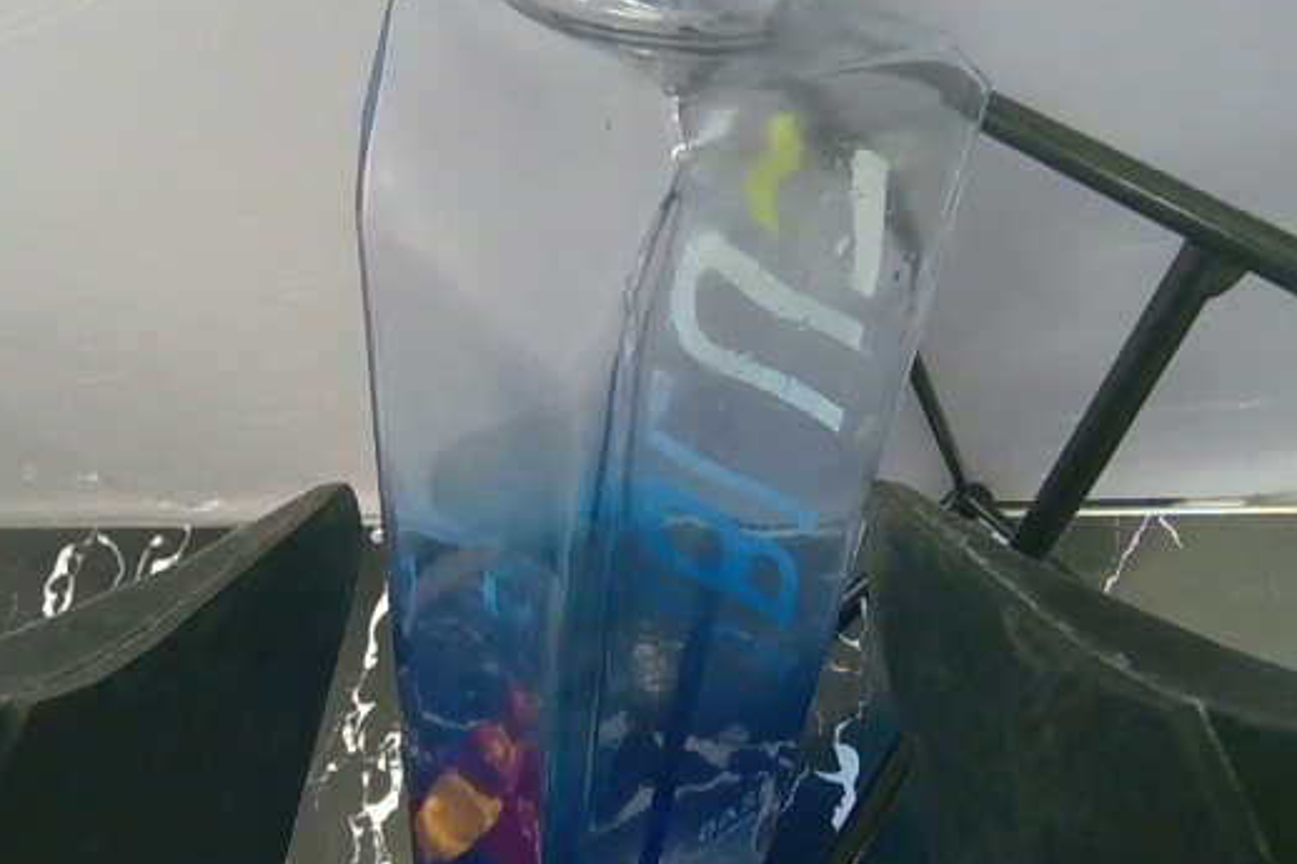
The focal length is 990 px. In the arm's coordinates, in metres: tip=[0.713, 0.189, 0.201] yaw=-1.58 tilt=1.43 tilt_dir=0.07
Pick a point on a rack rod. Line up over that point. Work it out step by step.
Rack rod: at (1165, 309)
Spot straight below the gripper: (907, 729)
Offset right in the image ≈ 0.078 m
Offset up in the image ≈ 0.002 m
Image right, in the arm's axes = (cos(yaw), sin(yaw)) = (cos(-1.58), sin(-1.58)) = (-0.009, -1.000)
Image up, in the arm's axes = (-sin(yaw), cos(yaw)) = (1.000, -0.009)
Move = offset right * image right + offset up * image up = 0.078 * (-0.009, -1.000) + 0.002 * (1.000, -0.009) = (0.001, -0.078) m
Goal = tip + move = (0.713, 0.189) + (0.001, -0.078) = (0.714, 0.111) m
Distance to move = sqrt(0.001^2 + (-0.078)^2) = 0.078 m
Lined up already (within 0.02 m)? 0.078 >= 0.02, so no
